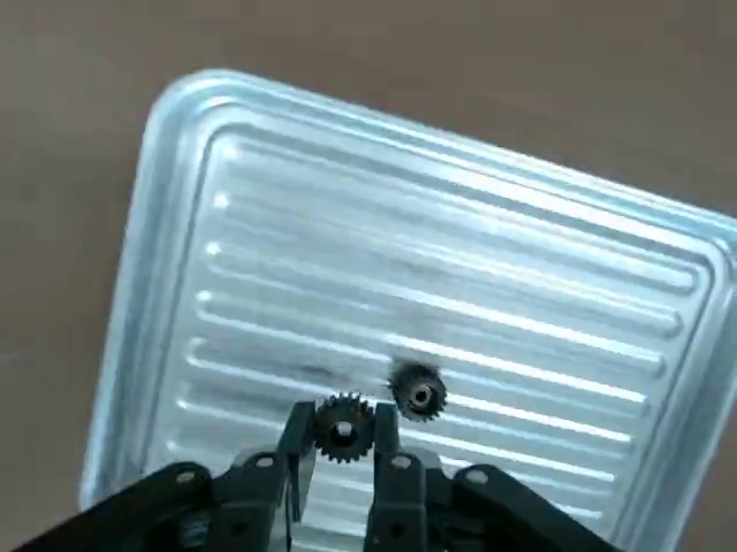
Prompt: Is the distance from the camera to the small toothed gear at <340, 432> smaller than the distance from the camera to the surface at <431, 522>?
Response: No

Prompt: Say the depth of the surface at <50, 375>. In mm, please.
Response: ~182 mm

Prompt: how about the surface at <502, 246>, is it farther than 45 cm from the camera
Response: No

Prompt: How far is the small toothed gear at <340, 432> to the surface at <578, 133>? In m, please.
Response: ~0.148 m

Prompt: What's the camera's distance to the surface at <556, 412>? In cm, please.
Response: ~19.8 cm

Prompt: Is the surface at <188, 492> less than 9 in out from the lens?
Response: Yes

